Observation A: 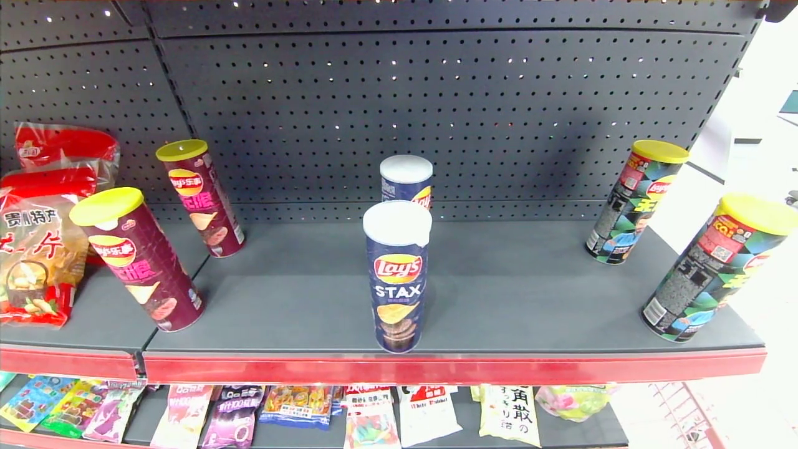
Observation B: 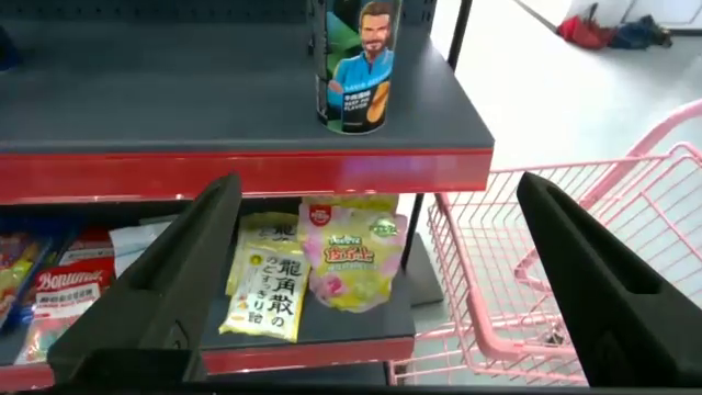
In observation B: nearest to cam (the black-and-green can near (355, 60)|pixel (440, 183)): black-and-green can near (355, 60)
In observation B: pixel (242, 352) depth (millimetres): 601
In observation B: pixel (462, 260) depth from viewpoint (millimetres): 480
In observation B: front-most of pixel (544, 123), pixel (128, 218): pixel (128, 218)
